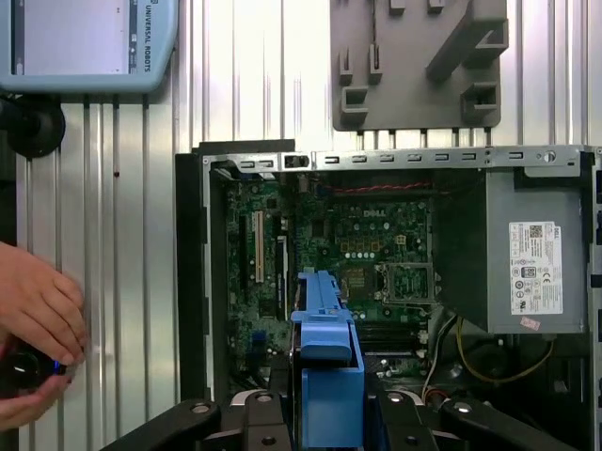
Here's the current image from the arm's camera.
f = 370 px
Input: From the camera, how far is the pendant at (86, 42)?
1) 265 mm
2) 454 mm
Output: 2
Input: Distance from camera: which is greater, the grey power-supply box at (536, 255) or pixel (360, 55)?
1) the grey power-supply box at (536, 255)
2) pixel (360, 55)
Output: 2
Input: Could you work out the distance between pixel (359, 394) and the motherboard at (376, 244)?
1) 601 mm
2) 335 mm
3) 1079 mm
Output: 2
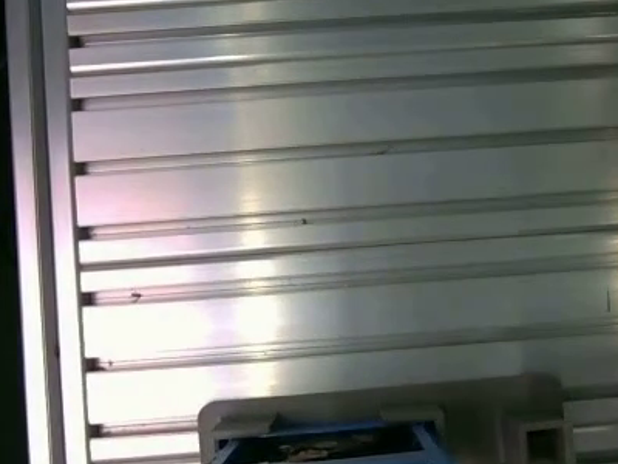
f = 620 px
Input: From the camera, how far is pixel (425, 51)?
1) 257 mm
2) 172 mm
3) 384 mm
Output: 3
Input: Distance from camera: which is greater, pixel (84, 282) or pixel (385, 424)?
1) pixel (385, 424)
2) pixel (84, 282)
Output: 2
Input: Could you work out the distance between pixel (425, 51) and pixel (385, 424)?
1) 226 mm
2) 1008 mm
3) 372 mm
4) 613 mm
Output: 1
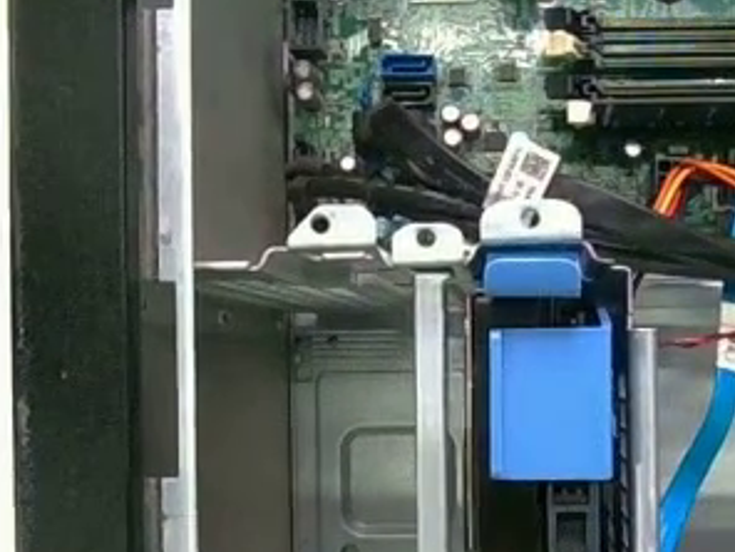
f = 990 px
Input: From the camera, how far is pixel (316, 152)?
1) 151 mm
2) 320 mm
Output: 2
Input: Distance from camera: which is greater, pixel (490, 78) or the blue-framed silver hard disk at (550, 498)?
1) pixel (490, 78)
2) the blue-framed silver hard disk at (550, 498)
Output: 1
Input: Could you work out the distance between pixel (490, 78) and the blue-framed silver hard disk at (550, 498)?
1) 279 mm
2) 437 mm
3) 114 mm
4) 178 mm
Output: 4
